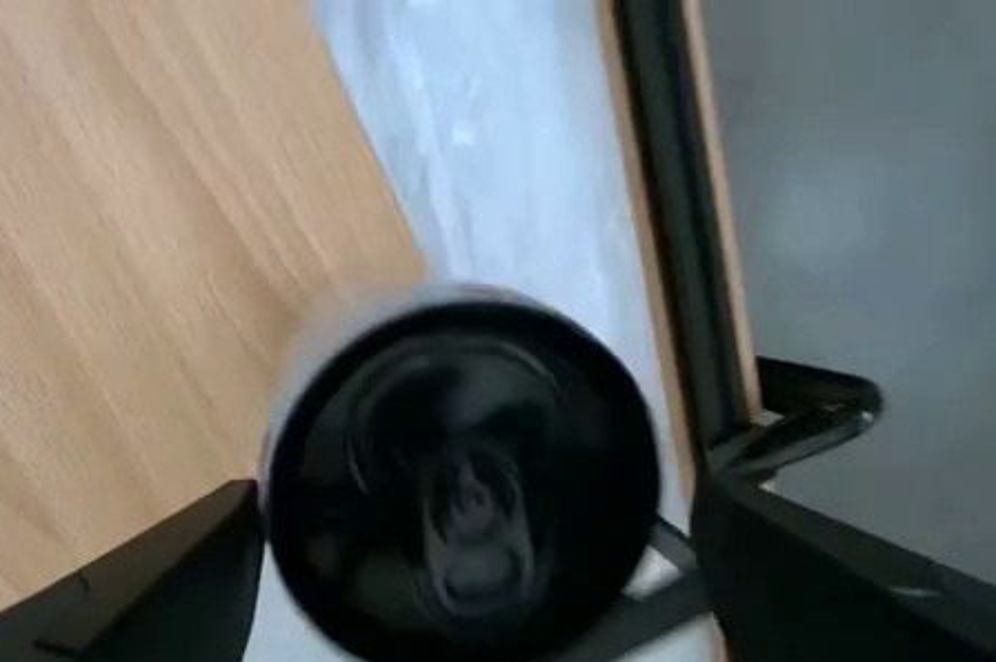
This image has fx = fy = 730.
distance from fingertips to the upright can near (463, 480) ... 0.017 meters
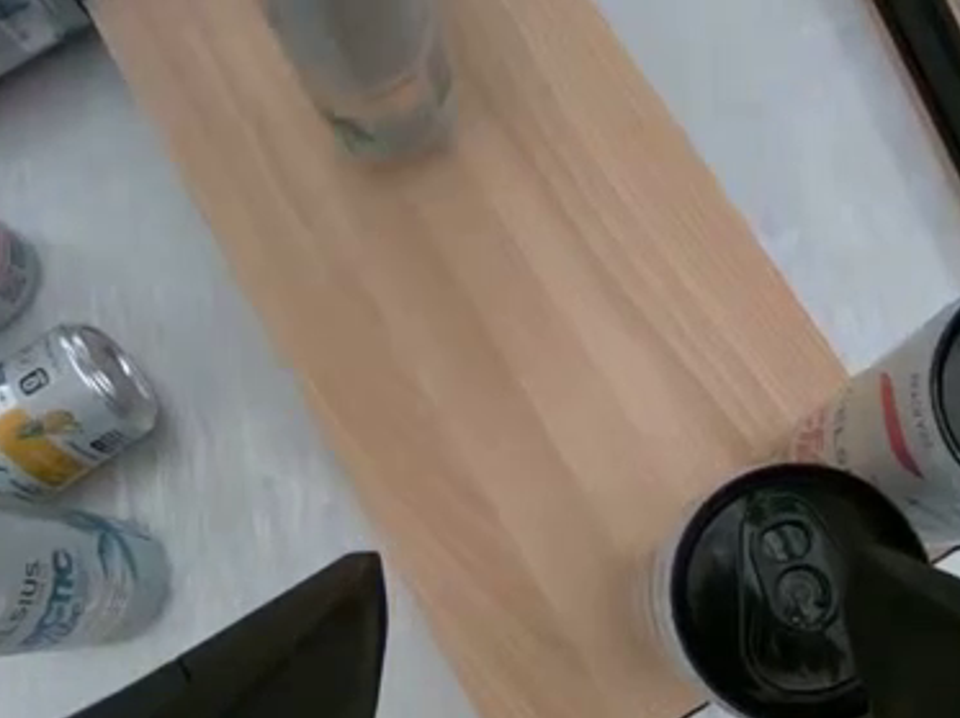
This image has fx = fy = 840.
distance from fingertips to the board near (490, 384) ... 0.238 meters
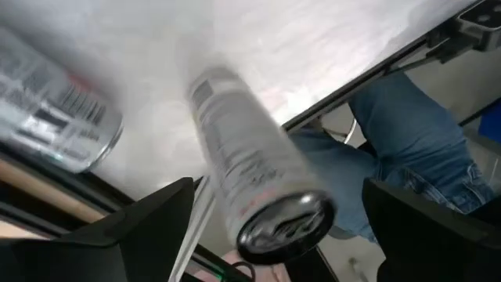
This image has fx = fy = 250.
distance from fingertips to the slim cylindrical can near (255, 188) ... 0.012 meters
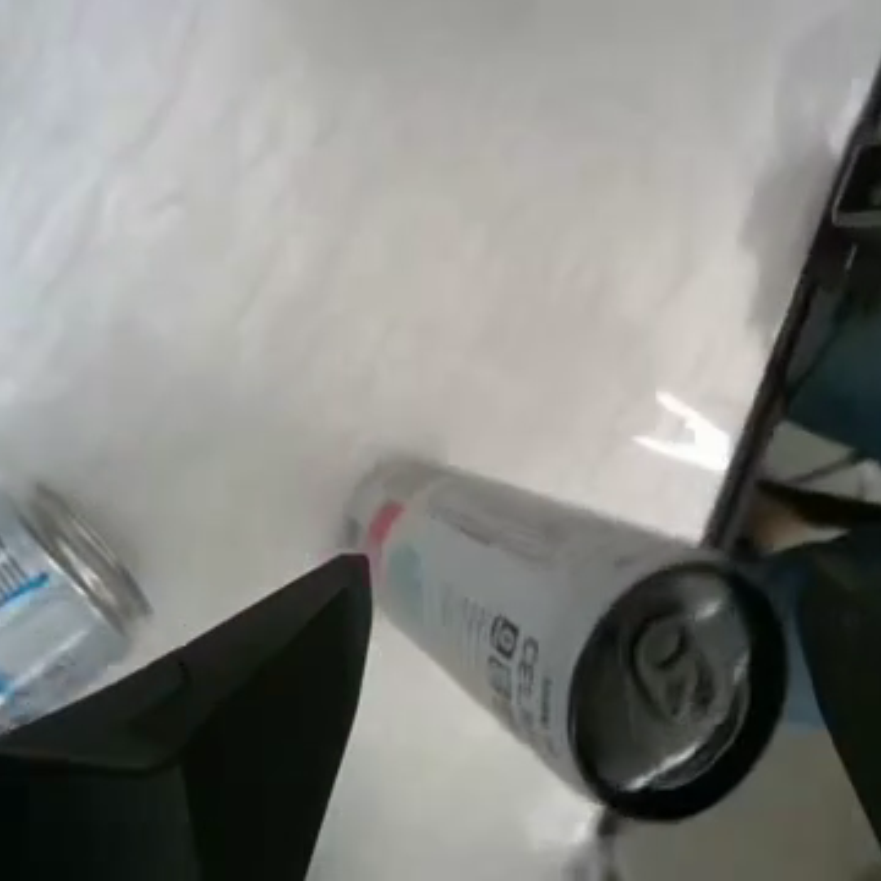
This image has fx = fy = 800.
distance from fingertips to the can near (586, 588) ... 0.044 meters
